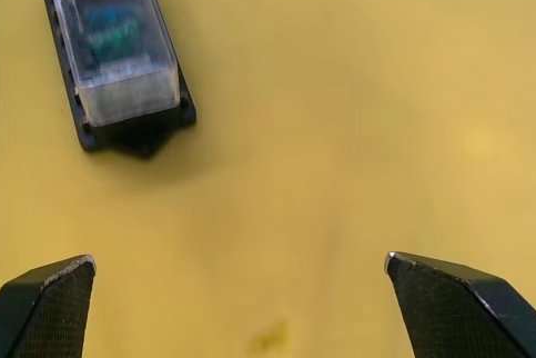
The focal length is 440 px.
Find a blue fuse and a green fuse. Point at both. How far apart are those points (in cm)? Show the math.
Blue fuse: at (100, 17), depth: about 17.4 cm
Green fuse: at (115, 43), depth: about 16.9 cm
Gap in the image plane: about 1.5 cm
Depth gap = 17.4 - 16.9 = 0.5 cm
Total distance = sqrt(gap in the image plane^2 + depth gap^2) = sqrt(1.5^2 + 0.5^2) = 1.6 cm
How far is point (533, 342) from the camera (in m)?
0.06
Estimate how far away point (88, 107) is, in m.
0.17
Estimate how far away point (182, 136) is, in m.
0.19
